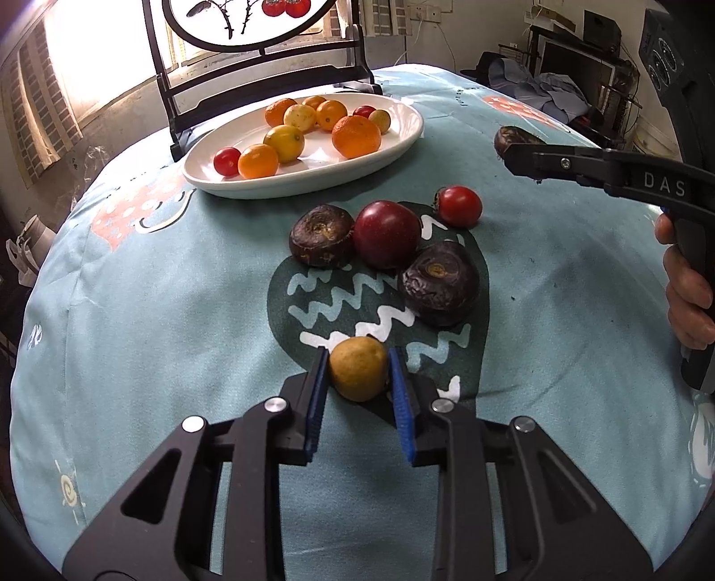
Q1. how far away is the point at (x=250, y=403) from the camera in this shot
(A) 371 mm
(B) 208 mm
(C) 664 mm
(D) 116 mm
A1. D

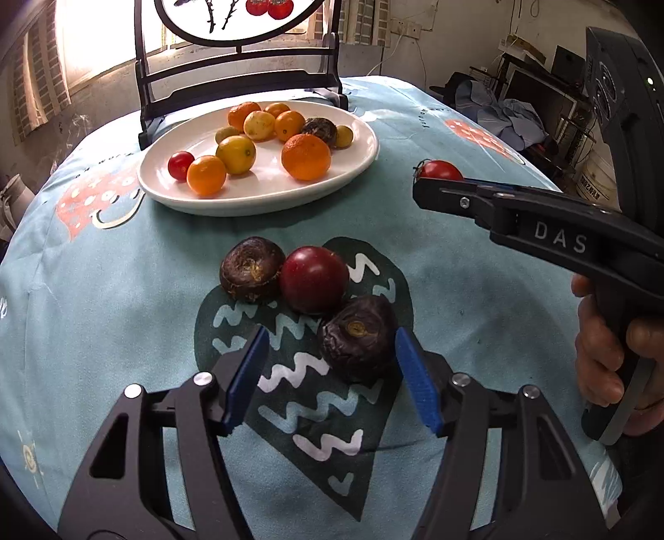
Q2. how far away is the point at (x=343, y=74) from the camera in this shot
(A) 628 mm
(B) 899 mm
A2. B

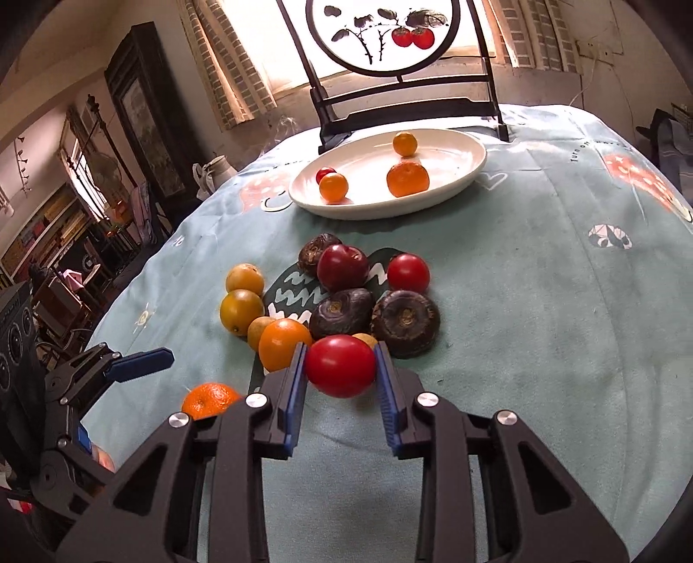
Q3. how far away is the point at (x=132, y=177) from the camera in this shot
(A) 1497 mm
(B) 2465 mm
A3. A

